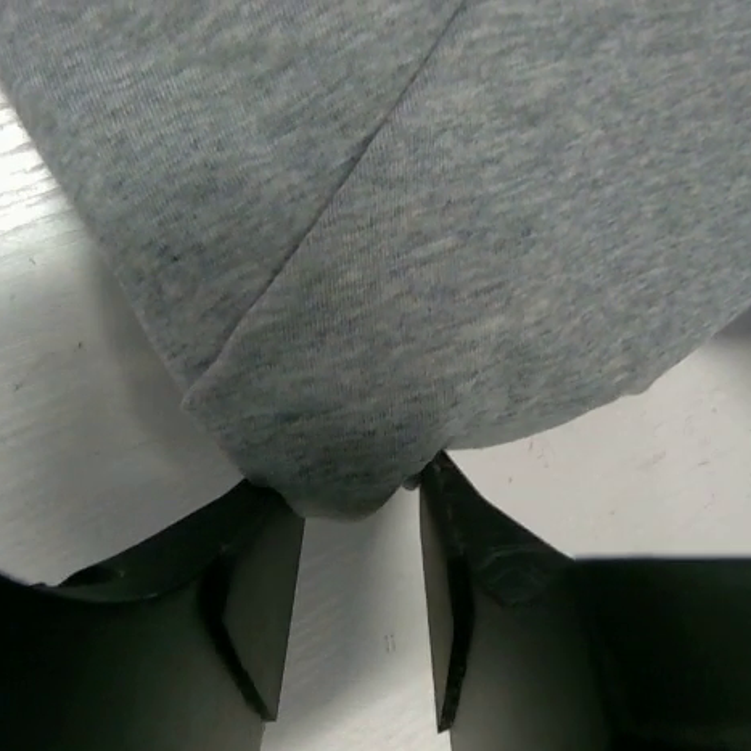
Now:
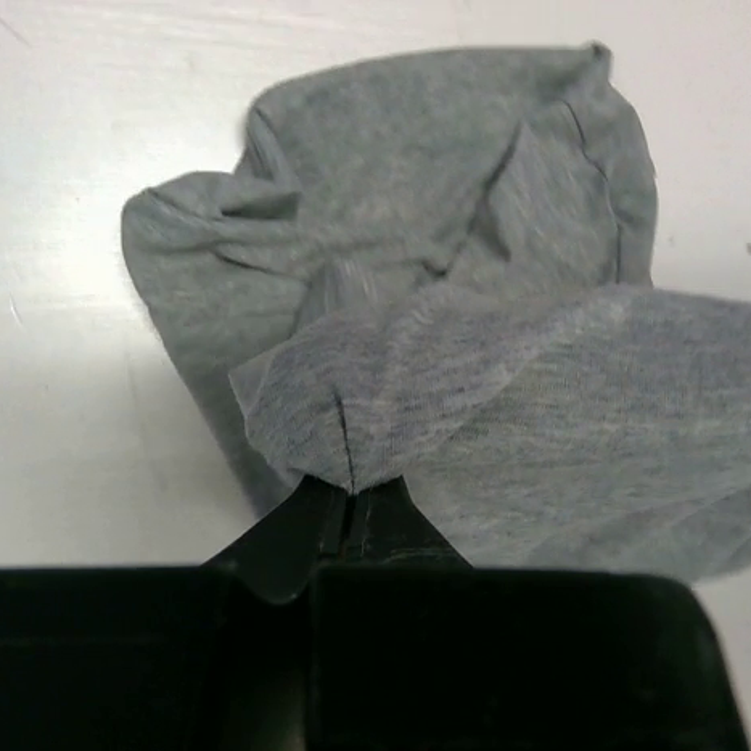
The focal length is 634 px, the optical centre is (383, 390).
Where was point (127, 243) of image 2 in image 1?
out of view
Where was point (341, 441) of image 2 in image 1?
moved
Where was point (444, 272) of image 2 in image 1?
out of view
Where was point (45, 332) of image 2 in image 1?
out of view
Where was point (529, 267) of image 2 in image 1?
out of view
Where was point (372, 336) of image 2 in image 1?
moved
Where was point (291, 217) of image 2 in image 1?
out of view
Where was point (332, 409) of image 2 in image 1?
moved
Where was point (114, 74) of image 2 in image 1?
out of view
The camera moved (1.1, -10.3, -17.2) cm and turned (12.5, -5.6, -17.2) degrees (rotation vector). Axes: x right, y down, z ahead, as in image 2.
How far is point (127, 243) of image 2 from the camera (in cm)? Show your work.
Same point in image 1: out of view, so can't triangulate
Depth: about 26.5 cm
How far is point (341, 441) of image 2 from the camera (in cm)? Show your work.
Same point in image 1: it moved, so can't triangulate
Depth: about 12.3 cm
